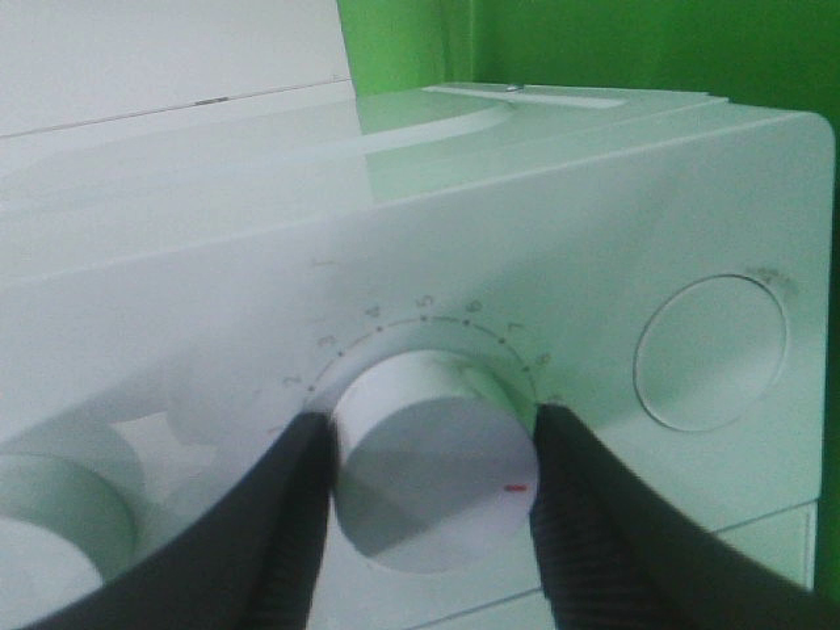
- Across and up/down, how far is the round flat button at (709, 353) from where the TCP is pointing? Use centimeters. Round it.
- 6cm to the right; 1cm up
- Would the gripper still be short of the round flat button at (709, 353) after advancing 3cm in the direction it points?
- no
